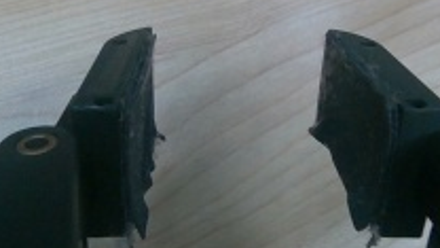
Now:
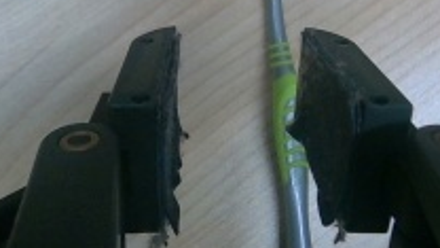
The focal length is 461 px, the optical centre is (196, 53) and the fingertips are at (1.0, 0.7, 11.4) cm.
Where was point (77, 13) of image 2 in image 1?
[291, 9]
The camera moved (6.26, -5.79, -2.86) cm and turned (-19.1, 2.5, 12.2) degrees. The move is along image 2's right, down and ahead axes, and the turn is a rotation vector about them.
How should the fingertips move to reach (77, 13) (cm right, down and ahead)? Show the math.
Same point in image 1: (291, 9)
Lens distortion: small
Corrected for the turn = (291, 9) rotated by (19.1, -2.5, -12.2) degrees = (249, -175)
Shift in y = -175 − 13 = -188 px
Pixels from centre = -175 − 53 = -228 px
Depth = (focal length × move down − pixels from centre × move ahead) / shift = (461 × (-5.79) − (-228) × (-2.86)) / (-188) = (-2669.19 − 652.08) / (-188) = -3321.27 / (-188) = 17.7 cm
Right of the camera = (x − centre x) × depth / focal length = (77 − 196) × 17.7 / 461 = -4.6 cm
Down from the camera = (y − centre y) × depth / focal length = (13 − 53) × 17.7 / 461 = -1.5 cm
Offset = (right, down, depth) − fingertips = (-4.6, -1.5, 17.7) − (1.0, 0.7, 11.4) = (-5.6, -2.2, 6.3) cm
Is that point where the fingertips would close? no
